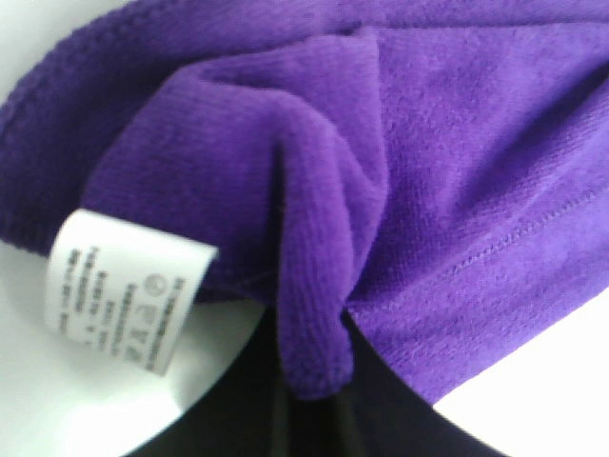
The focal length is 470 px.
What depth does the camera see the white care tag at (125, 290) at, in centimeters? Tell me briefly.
Roughly 8.9 centimetres from the viewpoint.
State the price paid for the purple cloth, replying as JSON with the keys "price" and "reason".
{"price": null, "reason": "The photo doesn't show what was paid for the cloth."}
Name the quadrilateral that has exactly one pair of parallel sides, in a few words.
A trapezoid (trapezium in British English)
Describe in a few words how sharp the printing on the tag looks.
Blurry and hard to read
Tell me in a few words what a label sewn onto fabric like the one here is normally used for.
Giving care and material information
